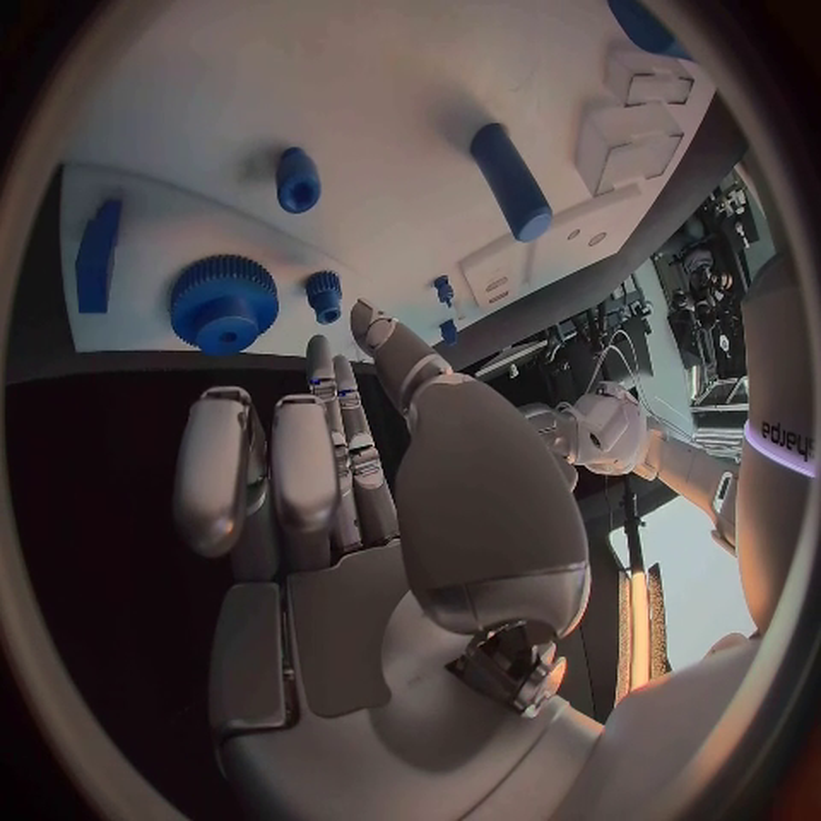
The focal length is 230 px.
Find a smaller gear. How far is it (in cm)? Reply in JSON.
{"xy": [324, 291], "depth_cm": 12.6}
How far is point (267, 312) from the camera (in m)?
0.114
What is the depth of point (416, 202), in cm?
10.1
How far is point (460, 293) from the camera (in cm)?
22.2
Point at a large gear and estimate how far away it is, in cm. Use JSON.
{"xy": [223, 307], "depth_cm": 8.8}
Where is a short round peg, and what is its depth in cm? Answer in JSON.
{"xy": [300, 177], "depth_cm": 4.9}
